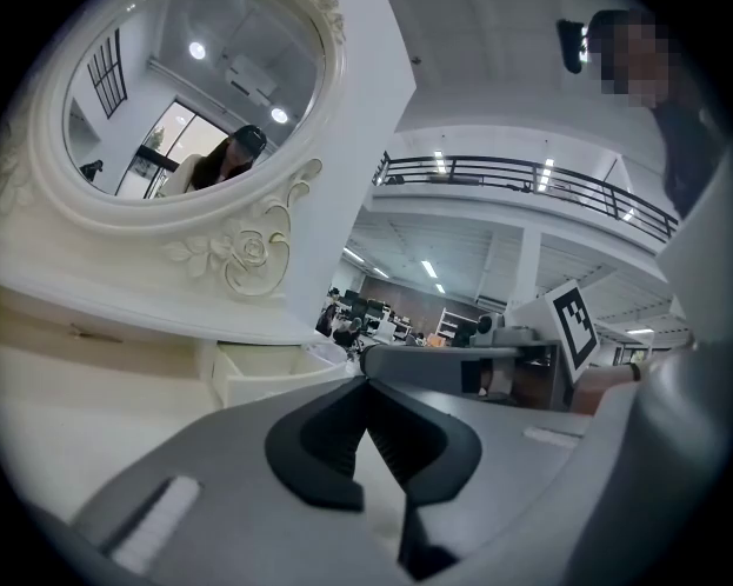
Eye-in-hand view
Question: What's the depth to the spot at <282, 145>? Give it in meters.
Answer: 0.256 meters

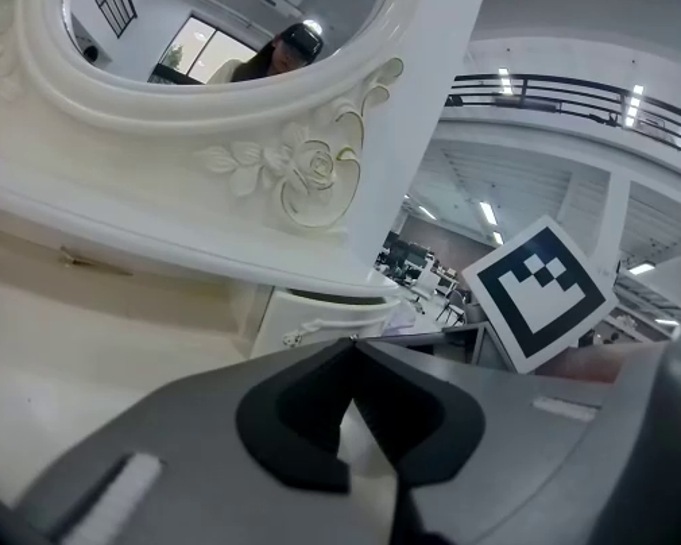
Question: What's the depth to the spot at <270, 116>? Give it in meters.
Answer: 0.179 meters

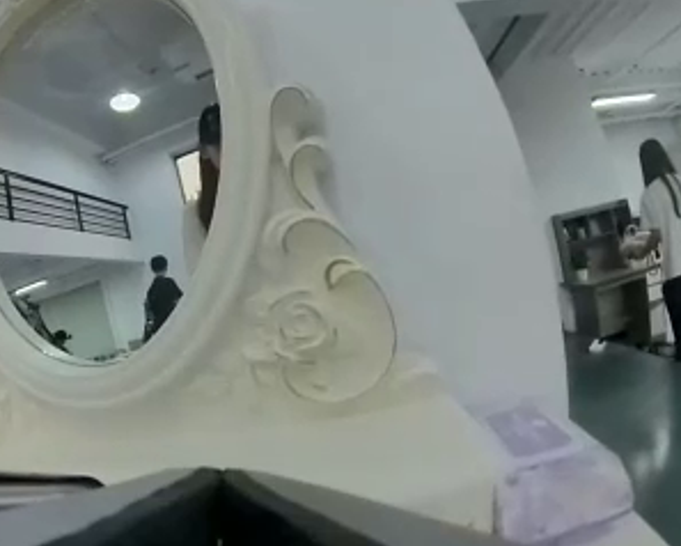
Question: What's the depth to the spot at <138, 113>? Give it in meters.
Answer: 0.378 meters

